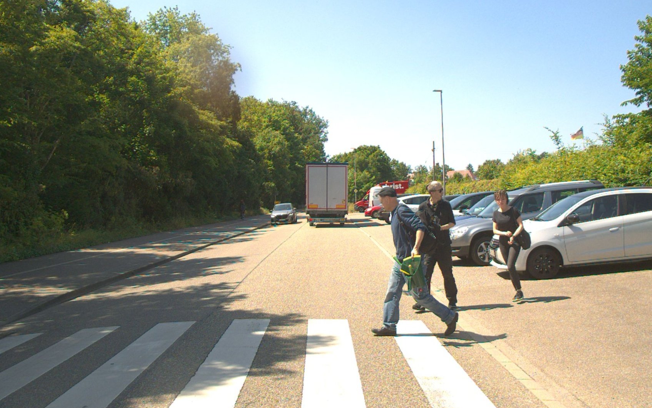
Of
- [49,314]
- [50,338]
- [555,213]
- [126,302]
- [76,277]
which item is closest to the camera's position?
[50,338]

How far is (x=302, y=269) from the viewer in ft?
47.6

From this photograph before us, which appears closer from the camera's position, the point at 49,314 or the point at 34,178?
the point at 49,314

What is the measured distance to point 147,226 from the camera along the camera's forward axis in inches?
1367

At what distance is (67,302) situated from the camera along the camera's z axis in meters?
11.5

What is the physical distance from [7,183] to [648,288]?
19144 millimetres

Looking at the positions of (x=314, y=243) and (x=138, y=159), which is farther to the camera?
(x=138, y=159)

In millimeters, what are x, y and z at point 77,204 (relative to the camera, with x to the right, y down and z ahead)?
(-10159, 25, 25503)

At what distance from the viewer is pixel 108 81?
35059 millimetres

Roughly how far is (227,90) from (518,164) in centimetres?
4033

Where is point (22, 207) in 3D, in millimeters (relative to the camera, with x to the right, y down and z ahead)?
(-10696, 124, 22007)

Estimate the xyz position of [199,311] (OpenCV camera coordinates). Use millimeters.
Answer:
(-1887, 1527, 9262)

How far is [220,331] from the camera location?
774 centimetres

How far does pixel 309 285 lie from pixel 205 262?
21.7 feet

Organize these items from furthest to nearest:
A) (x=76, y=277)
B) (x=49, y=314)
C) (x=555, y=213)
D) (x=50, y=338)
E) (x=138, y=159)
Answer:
(x=138, y=159) > (x=76, y=277) > (x=555, y=213) > (x=49, y=314) > (x=50, y=338)

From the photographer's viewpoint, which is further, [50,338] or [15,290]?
[15,290]

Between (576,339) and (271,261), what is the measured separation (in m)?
10.6

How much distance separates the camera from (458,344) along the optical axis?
22.8 ft

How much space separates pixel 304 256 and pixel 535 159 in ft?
52.1

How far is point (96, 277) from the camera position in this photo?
14098 millimetres

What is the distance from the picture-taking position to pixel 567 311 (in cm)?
821

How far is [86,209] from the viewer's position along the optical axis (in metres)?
27.0

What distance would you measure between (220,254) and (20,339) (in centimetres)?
1222
